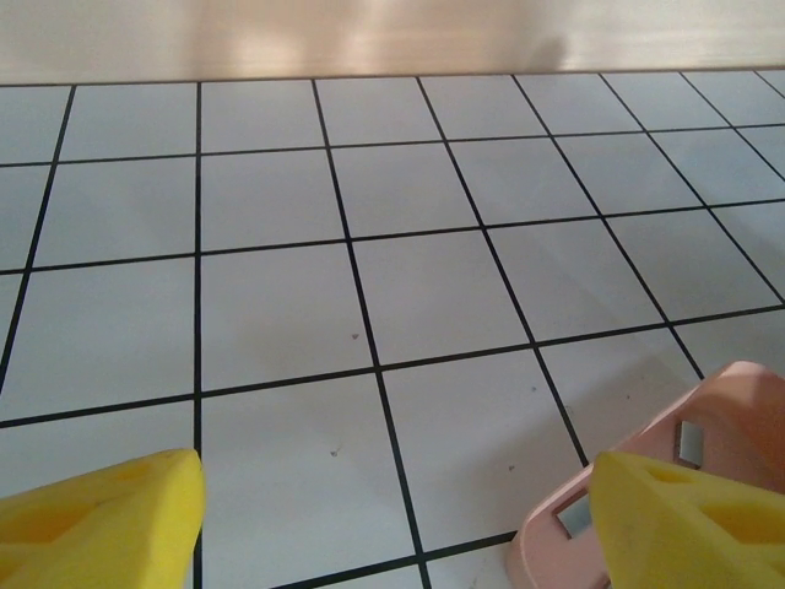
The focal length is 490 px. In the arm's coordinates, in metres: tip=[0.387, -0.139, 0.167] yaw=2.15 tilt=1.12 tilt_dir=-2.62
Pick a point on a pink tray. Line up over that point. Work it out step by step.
Pink tray: pixel (737, 405)
Where the gripper would land: (352, 583)
Error right in the picture: about 0.213 m
Error up in the picture: about 0.088 m
Picture right, in the arm's axes = (cos(yaw), sin(yaw)) = (cos(2.15), sin(2.15)) = (-0.547, 0.837)
Picture up, in the arm's axes = (-sin(yaw), cos(yaw)) = (-0.837, -0.547)
Move = error right * picture right + error up * picture up = 0.213 * (-0.547, 0.837) + 0.088 * (-0.837, -0.547) = (-0.190, 0.130) m
Goal = tip + move = (0.387, -0.139) + (-0.190, 0.130) = (0.197, -0.009) m
Length of the move = sqrt((-0.190)^2 + 0.130^2) = 0.230 m
Already lined up (within 0.02 m)? 0.230 >= 0.02, so no
